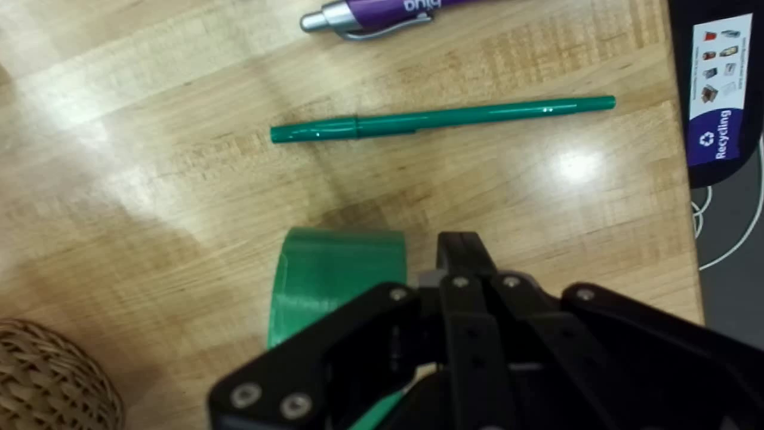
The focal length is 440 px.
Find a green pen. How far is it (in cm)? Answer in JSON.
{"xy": [442, 119], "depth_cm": 19.7}
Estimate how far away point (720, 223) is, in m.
1.196
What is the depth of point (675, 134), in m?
0.206
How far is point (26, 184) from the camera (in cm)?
21.5
